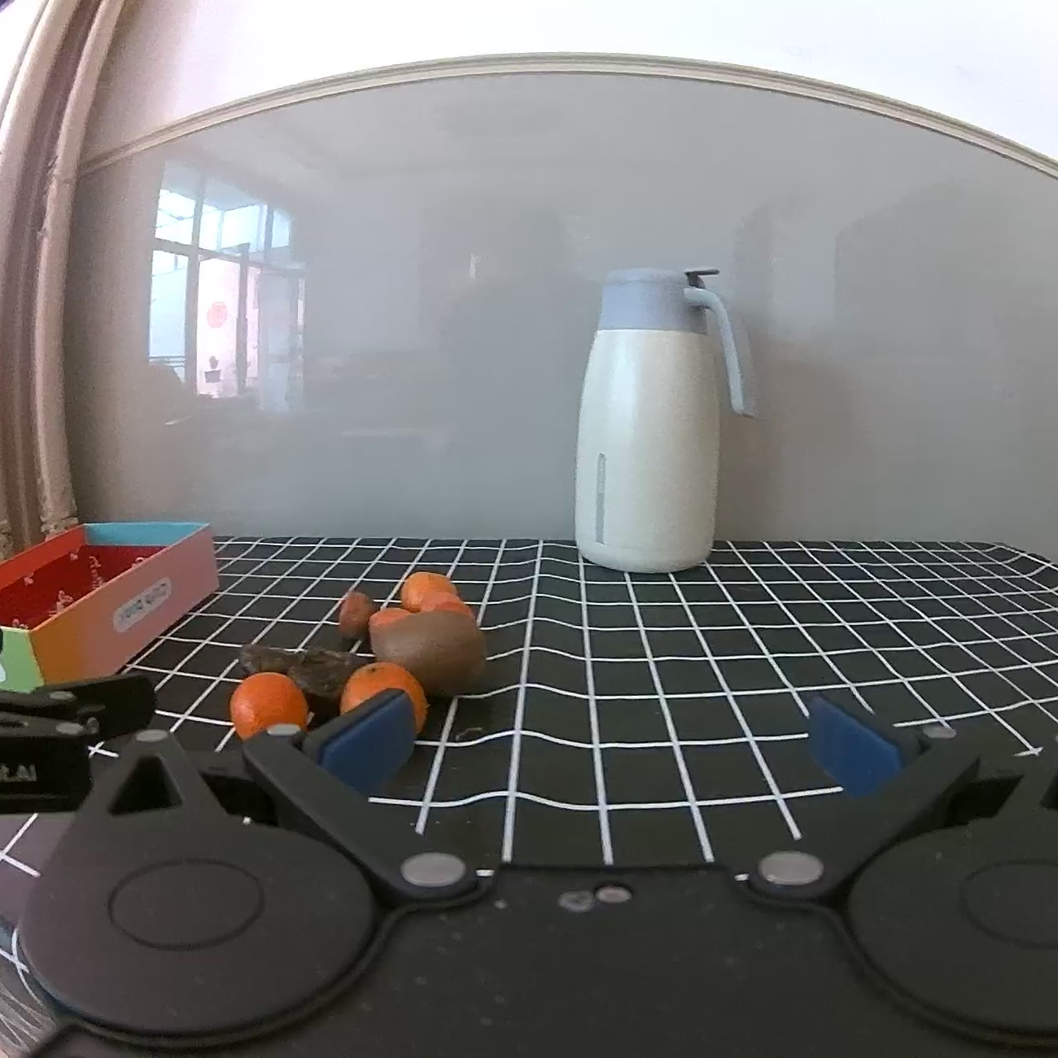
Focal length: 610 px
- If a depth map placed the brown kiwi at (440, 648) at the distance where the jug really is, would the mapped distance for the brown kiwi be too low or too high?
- Too high
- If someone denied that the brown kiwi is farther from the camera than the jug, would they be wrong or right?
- Right
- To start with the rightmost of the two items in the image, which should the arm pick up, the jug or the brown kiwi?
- The jug
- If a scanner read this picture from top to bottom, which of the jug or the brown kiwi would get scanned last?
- The brown kiwi
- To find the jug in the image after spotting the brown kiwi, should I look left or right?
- Right
